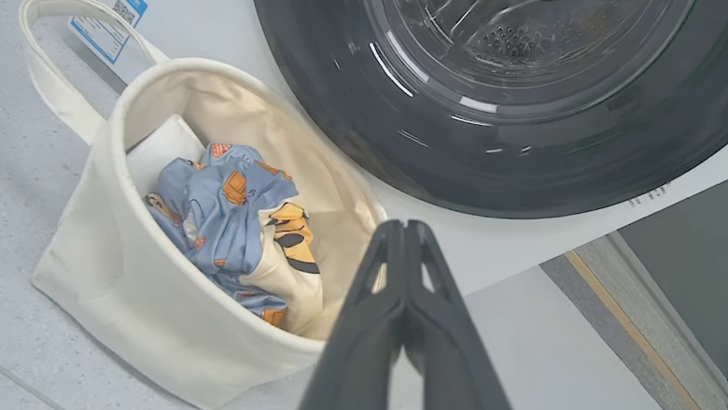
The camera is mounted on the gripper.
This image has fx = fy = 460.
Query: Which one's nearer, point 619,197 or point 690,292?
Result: Point 619,197
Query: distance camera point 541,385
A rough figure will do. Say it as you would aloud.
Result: One hundred two centimetres
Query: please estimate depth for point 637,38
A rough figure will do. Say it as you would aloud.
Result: Thirty-eight centimetres
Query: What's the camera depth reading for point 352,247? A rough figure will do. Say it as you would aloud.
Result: Fifty-six centimetres
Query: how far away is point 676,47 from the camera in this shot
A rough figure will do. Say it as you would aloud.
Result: Thirty-six centimetres
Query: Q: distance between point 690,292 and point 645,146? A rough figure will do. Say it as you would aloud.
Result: One hundred fifty-eight centimetres
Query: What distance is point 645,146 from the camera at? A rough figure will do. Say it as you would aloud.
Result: Forty-one centimetres
